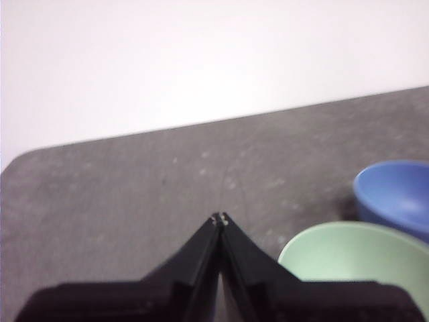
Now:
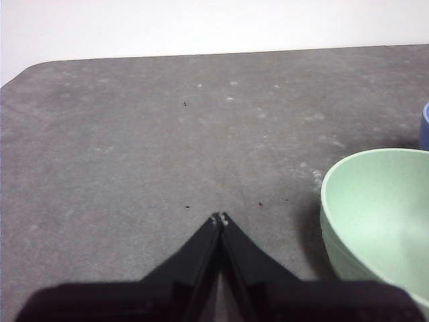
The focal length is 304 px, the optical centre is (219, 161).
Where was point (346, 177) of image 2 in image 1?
[296, 252]
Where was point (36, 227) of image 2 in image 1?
out of view
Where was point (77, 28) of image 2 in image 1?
[59, 118]
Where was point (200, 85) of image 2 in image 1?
[175, 160]
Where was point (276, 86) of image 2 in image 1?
[242, 153]
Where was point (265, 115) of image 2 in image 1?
[234, 185]
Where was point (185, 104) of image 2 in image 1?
[164, 182]
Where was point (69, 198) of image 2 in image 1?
hidden
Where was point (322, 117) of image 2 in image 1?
[282, 181]
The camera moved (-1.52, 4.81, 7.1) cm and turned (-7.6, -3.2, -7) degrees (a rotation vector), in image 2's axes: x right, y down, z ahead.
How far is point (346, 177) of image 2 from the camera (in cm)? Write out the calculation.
In image 1: (296, 252)
Lens distortion: small
Without the rotation = (296, 252) rotated by (7.6, 3.2, 7) degrees = (302, 220)
Shift in x = 302 - 346 = -44 px
Pixels from centre = 302 - 219 = 83 px
Depth = (focal length × move right - pixels from centre × move ahead) / shift = (304 × (-1.52) - 83 × 7.1) / (-44) = (-462.08 - 589.3) / (-44) = -1051.38 / (-44) = 23.9 cm
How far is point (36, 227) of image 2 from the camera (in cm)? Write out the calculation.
In image 1: out of view, so can't triangulate
Depth by eye ≈ 29.3 cm
